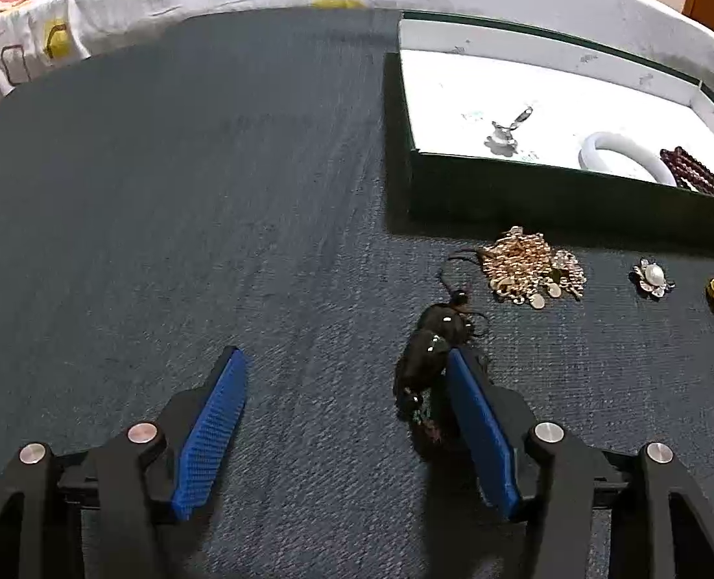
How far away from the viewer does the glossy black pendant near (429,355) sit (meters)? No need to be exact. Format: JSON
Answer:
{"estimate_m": 0.13}
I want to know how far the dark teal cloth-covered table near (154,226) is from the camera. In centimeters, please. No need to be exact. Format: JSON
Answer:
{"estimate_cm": 17}
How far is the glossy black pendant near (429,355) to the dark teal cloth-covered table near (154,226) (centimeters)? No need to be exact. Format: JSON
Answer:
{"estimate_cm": 13}
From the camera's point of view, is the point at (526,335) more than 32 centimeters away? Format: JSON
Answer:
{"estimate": false}
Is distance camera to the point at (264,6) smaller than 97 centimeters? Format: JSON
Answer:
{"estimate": true}
